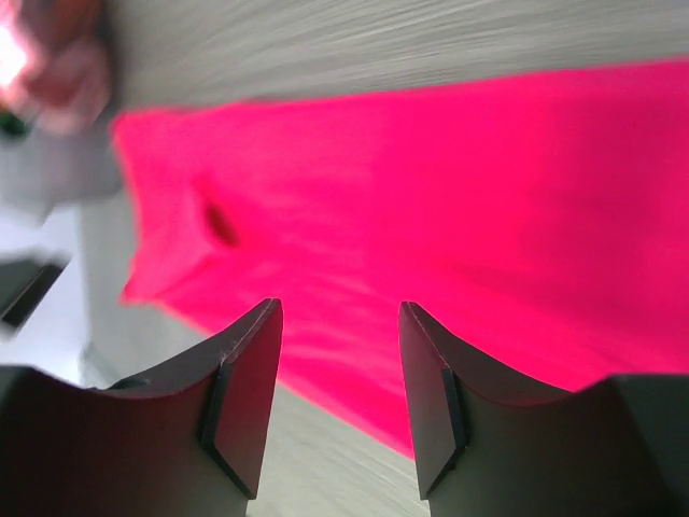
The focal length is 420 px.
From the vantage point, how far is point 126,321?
1.852 feet

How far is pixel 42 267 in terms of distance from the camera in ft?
1.197

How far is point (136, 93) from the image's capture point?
440 mm

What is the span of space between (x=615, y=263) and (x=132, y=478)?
6.56 inches

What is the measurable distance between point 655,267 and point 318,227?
6.88 inches

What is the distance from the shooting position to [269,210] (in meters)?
0.292

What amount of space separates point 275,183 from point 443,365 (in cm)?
22.1

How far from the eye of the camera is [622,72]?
0.482ft

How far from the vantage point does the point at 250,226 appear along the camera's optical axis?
308 mm

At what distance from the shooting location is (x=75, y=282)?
0.698 meters

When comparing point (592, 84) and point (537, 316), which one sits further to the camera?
point (537, 316)

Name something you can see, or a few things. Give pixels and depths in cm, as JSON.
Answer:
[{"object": "red cloth", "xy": [452, 205], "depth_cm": 20.0}]

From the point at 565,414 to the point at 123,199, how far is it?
0.557 metres

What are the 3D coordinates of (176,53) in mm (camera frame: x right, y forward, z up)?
(-151, 370, 181)

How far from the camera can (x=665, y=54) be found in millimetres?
139

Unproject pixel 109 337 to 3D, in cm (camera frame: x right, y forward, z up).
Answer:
(-35.7, 63.0, -12.0)

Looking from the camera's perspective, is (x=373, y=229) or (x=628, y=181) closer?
(x=628, y=181)

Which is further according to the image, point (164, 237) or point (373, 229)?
point (164, 237)
